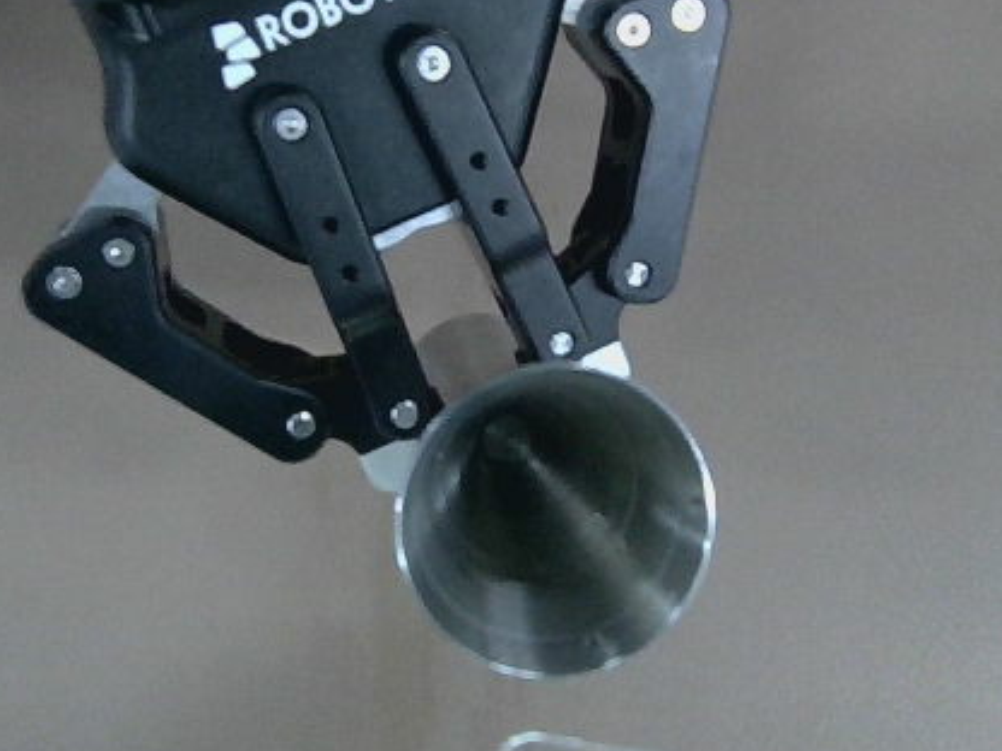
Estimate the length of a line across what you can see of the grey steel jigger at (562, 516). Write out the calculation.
Physical span ≈ 4.4 cm
Opposite edges: (422, 601), (692, 439)
Apparent span = sqrt((692 - 422)^2 + (601 - 439)^2) = 315 px
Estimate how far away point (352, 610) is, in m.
0.361
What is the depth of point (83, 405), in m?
0.363
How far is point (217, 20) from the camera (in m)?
0.172
